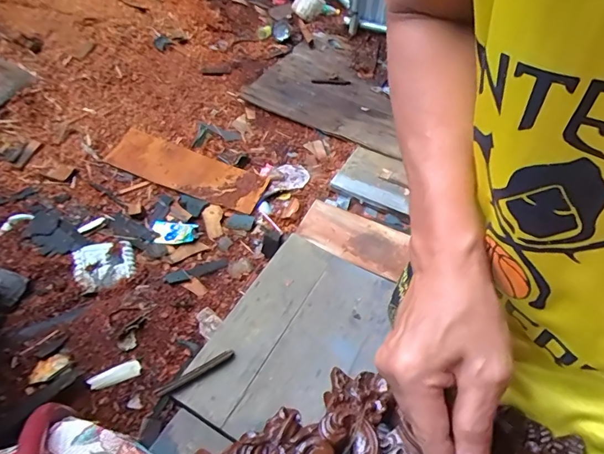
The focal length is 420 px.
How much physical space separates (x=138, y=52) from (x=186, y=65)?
0.780 feet

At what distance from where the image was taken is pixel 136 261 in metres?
1.364

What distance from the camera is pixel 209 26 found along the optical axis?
2.300 meters

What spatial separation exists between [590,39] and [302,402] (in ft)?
3.317

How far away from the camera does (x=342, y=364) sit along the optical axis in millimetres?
1123

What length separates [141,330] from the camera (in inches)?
47.32

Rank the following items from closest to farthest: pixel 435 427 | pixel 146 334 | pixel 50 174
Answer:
1. pixel 435 427
2. pixel 146 334
3. pixel 50 174

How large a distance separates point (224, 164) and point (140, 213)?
0.388 metres

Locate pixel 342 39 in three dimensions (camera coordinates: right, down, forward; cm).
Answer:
(23.8, -109.5, 246.9)

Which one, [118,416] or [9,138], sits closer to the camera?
[118,416]

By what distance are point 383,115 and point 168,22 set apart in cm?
122.9

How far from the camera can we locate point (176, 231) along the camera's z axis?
145.6 cm

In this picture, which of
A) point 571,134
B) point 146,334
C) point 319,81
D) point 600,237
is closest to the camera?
point 571,134

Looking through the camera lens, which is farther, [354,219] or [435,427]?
[354,219]

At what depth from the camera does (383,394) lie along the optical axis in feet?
1.092

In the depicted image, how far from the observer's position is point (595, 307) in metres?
0.254

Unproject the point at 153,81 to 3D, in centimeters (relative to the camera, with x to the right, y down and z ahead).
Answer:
(-69.6, -68.0, 197.6)

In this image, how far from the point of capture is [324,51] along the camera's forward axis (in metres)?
2.349

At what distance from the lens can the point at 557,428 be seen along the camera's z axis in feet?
1.041

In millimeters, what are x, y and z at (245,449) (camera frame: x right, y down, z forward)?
(-37, 148, 282)

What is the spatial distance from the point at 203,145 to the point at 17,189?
0.696 metres

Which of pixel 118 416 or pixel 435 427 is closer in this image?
pixel 435 427

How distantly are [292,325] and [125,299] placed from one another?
1.670 ft
